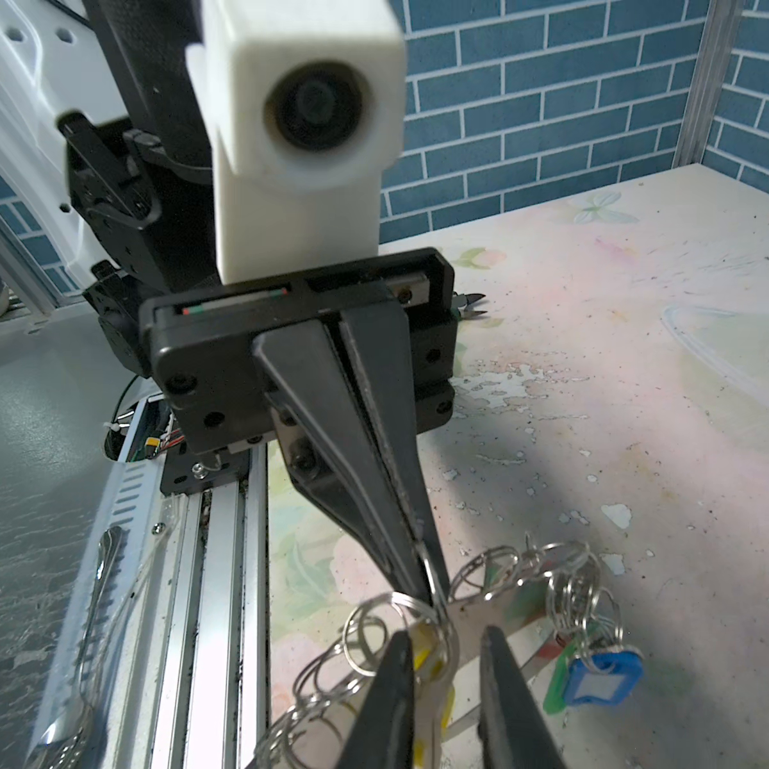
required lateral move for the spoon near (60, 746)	Left.
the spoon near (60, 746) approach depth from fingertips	3 in.
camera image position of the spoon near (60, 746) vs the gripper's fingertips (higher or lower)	Lower.
